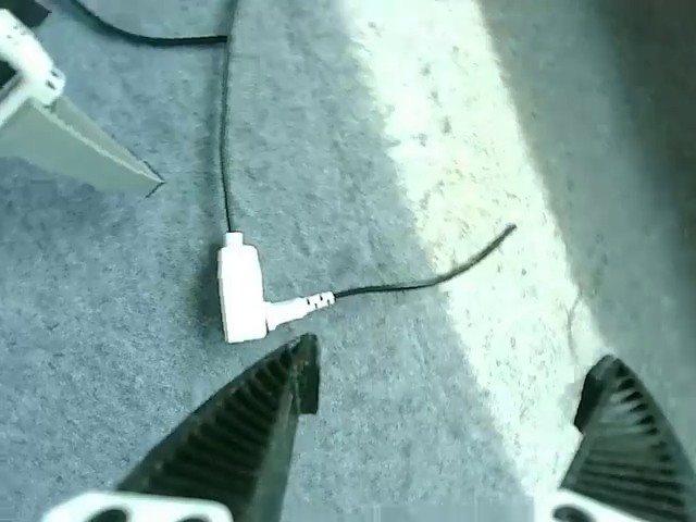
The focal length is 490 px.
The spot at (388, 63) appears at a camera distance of 28 cm.
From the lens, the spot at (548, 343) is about 32 cm away.
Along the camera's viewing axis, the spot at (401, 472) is 30 cm out.
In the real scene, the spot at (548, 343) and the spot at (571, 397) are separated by 4 cm, point to point.
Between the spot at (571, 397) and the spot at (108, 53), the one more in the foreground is the spot at (108, 53).
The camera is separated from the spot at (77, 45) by 24 cm.
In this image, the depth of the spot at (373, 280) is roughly 29 cm.
